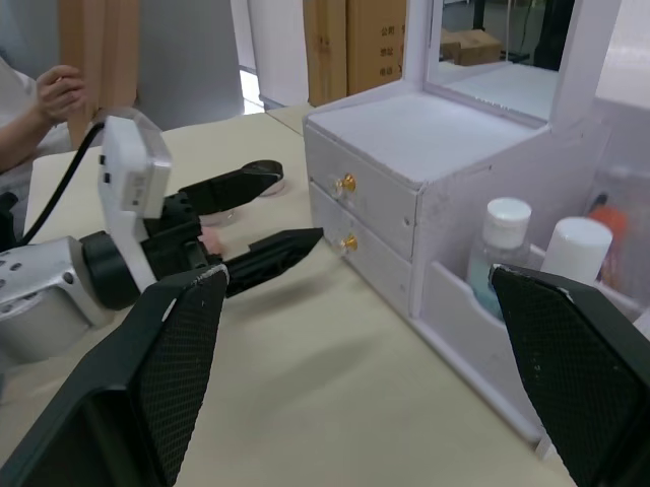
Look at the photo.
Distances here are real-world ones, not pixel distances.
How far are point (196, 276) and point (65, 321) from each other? approx. 17.6 centimetres
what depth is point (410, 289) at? approx. 27.8 centimetres
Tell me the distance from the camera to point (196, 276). approx. 8.4 centimetres
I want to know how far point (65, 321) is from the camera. approx. 21.3 centimetres
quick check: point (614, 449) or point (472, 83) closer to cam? point (614, 449)
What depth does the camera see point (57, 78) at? approx. 81.7 centimetres
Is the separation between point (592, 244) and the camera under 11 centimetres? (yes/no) no
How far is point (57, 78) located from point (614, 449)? approx. 103.4 centimetres
